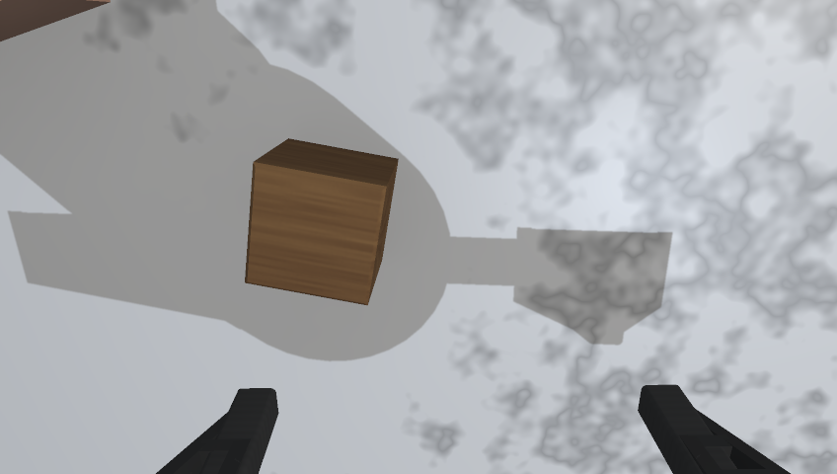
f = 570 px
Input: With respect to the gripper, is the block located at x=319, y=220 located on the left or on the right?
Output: left
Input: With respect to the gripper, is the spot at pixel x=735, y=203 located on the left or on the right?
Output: right
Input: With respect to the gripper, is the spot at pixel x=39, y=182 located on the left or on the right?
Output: left
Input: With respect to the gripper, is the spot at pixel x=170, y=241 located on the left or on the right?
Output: left
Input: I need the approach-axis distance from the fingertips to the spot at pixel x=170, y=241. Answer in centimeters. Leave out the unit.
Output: 3.2
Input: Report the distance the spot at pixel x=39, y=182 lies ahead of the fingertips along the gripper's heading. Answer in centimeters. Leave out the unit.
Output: 3.4
